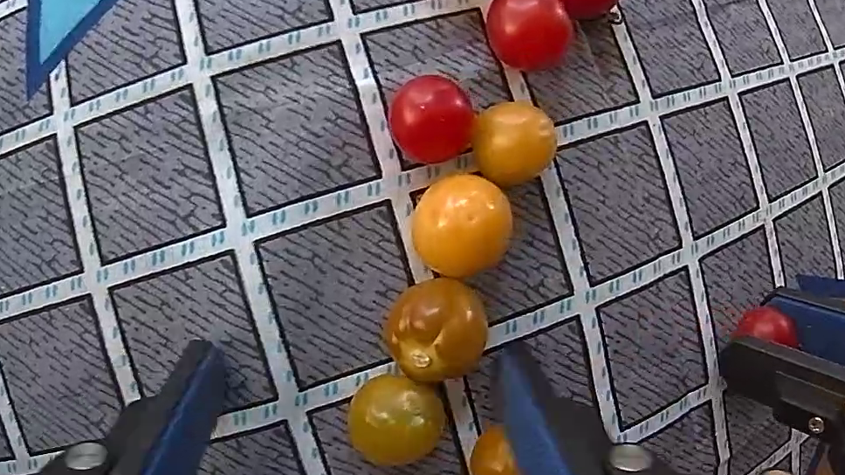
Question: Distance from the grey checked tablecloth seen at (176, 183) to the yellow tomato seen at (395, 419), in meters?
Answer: 0.077

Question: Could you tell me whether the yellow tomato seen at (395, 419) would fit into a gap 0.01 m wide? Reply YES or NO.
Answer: NO

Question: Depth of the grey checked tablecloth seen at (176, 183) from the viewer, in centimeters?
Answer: 12.9

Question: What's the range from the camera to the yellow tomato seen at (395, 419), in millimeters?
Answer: 115

